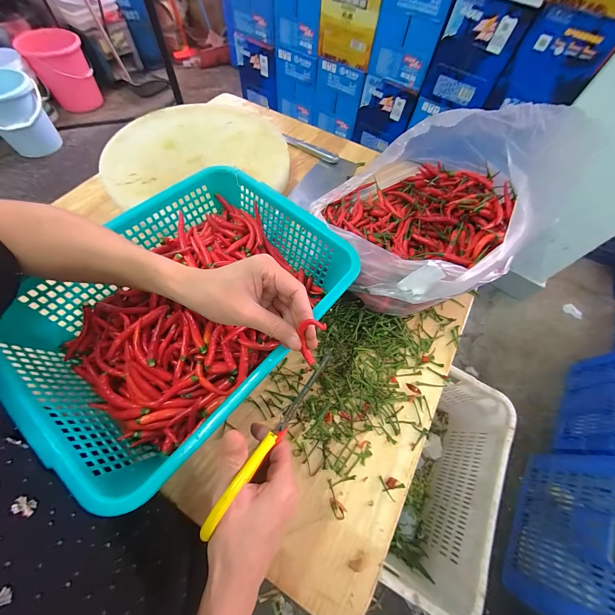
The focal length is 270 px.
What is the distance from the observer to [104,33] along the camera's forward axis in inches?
70.42

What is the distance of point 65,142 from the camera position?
1.72 m

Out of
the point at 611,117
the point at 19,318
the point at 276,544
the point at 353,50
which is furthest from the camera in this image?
the point at 353,50

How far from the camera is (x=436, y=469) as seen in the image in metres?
1.01

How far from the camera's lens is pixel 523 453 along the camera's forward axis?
42.42 inches

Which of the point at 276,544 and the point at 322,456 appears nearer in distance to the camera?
the point at 276,544

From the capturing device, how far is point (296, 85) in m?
1.26

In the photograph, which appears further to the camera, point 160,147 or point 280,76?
point 280,76

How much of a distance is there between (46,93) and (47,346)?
246.5 centimetres

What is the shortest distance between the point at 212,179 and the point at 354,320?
0.32 meters

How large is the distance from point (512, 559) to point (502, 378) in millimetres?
637

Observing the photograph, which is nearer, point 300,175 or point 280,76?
point 300,175

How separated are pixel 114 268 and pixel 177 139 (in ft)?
1.47

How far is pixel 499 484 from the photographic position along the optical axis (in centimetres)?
76.8

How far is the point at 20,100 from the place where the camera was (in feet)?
4.95

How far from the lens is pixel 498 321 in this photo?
1.32 m

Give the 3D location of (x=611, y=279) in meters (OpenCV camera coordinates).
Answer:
(1.686, -0.155, 1.488)

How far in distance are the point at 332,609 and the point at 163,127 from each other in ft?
2.81

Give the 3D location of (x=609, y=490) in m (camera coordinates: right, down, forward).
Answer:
(0.854, 0.518, 0.758)

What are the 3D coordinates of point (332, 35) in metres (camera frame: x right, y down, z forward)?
(0.095, -1.050, 1.034)

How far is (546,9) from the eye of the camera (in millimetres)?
721

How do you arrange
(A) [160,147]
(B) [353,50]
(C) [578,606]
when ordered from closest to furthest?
(A) [160,147] < (C) [578,606] < (B) [353,50]

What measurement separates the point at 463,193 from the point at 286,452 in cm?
49.5
